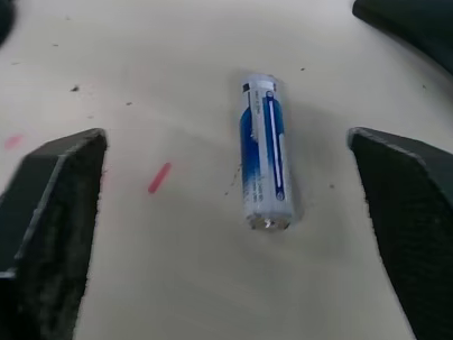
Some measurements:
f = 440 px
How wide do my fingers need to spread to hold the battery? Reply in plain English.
Somewhere near 0.013 m.
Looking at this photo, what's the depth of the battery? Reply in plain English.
Roughly 0.131 m.
